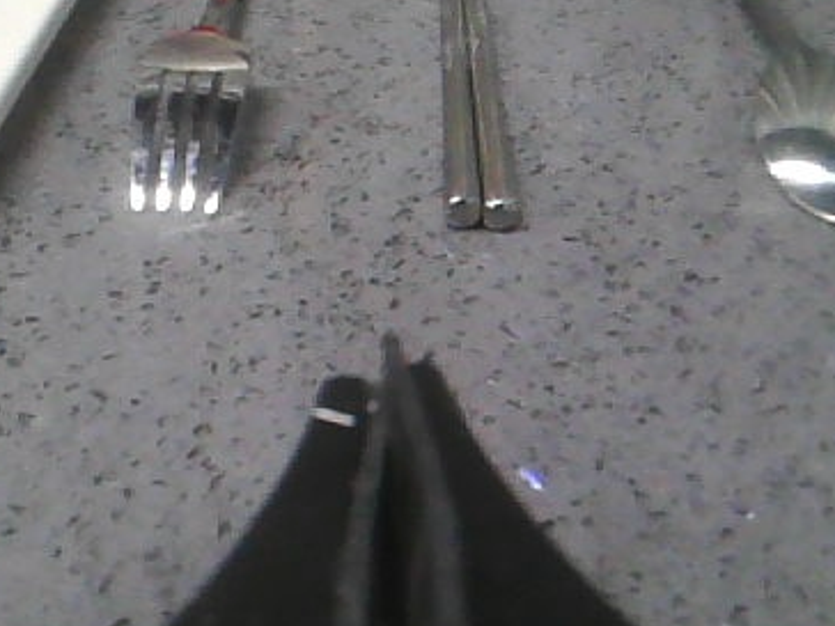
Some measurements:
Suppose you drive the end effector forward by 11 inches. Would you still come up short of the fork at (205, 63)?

no

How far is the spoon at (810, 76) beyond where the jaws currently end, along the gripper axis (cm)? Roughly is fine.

16

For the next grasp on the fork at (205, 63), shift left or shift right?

left

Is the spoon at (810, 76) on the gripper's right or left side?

right

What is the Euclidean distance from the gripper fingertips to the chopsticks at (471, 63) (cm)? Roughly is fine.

16

